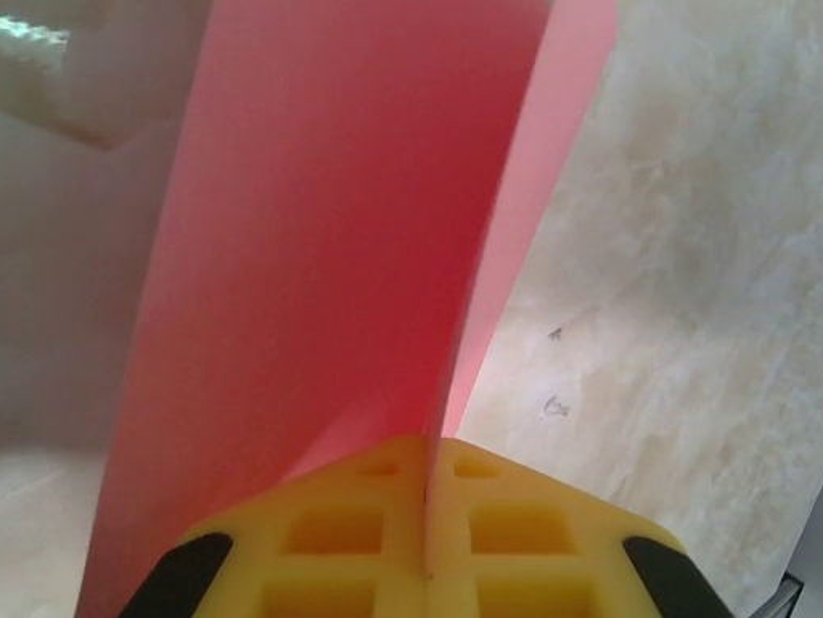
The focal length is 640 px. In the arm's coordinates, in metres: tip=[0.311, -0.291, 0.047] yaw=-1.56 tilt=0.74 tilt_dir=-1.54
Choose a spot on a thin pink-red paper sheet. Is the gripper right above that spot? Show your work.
Thin pink-red paper sheet: at (336, 248)
Going straight down, the gripper lands at: (297, 360)
Offset right in the picture ≈ 0.010 m
Offset up in the picture ≈ 0.020 m
Picture right, in the arm's axes = (cos(yaw), sin(yaw)) = (cos(-1.56), sin(-1.56)) = (0.011, -1.000)
Picture up, in the arm's axes = (-sin(yaw), cos(yaw)) = (1.000, 0.011)
Move = offset right × picture right + offset up × picture up = 0.010 × (0.011, -1.000) + 0.020 × (1.000, 0.011) = (0.020, -0.010) m
Target = tip + move = (0.311, -0.291) + (0.020, -0.010) = (0.331, -0.301) m
Length of the move = √(0.020² + (-0.010)²) = 0.022 m
Lined up (within 0.02 m)? 0.022 ≥ 0.02, so no
